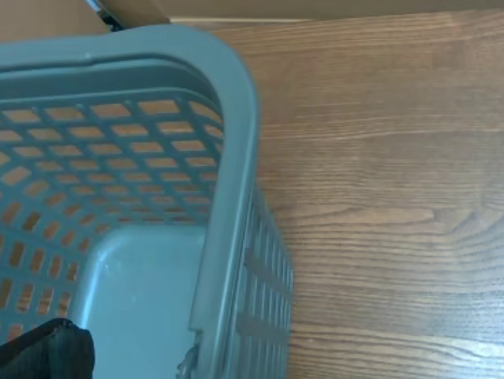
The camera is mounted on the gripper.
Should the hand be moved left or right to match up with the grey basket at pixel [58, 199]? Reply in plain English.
Relative to my fingers, the grey basket at pixel [58, 199] is on my left.

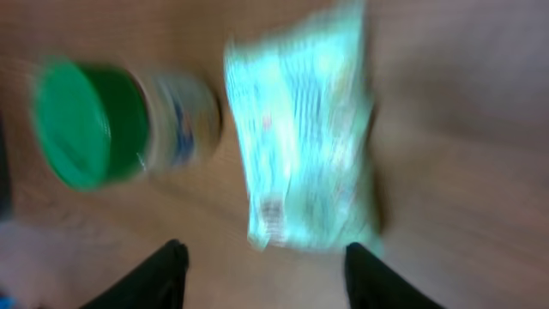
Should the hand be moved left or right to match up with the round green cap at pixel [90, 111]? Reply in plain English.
Relative to my fingers, the round green cap at pixel [90, 111] is on my left.

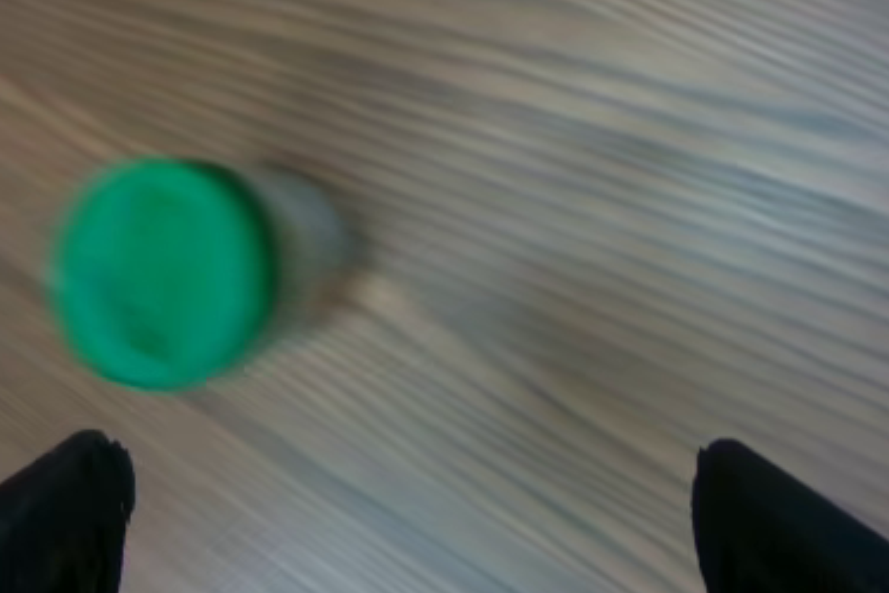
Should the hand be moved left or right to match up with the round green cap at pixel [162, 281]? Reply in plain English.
Relative to my fingers, the round green cap at pixel [162, 281] is on my left.

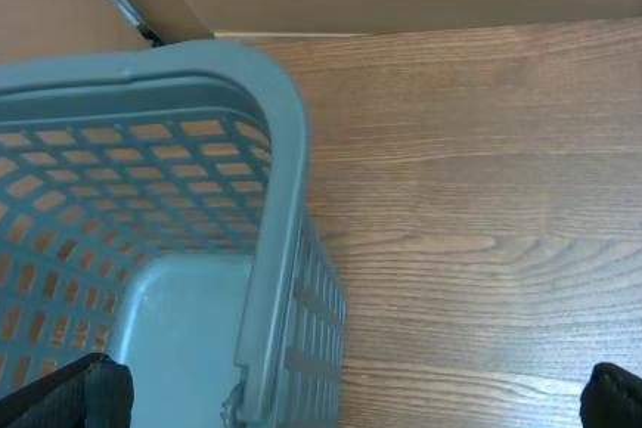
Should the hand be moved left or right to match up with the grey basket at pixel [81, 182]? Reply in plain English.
Relative to my fingers, the grey basket at pixel [81, 182] is on my left.

